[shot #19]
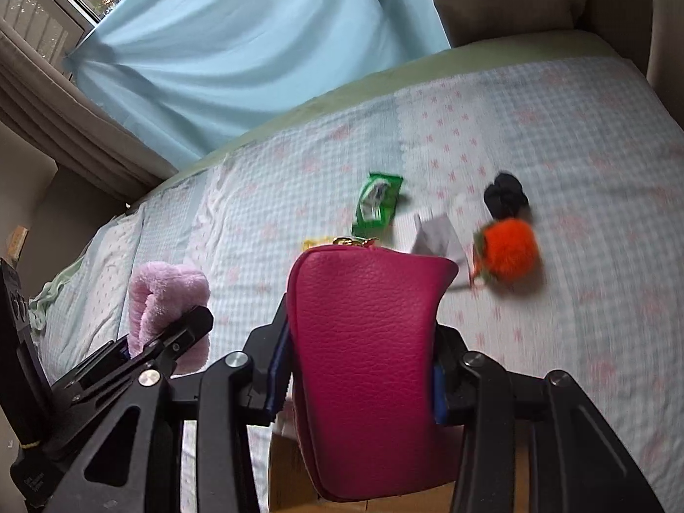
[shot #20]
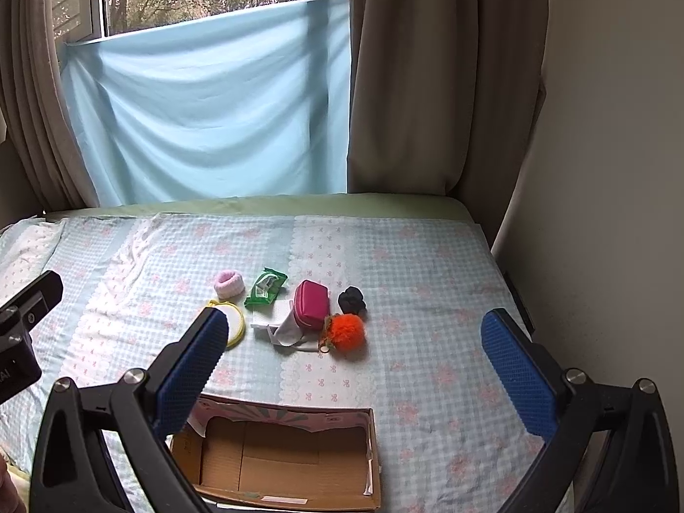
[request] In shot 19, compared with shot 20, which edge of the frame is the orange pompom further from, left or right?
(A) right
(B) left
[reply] (B) left
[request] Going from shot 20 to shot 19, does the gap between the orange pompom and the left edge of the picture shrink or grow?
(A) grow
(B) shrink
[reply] (A) grow
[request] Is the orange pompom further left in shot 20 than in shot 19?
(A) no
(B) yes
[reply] (B) yes
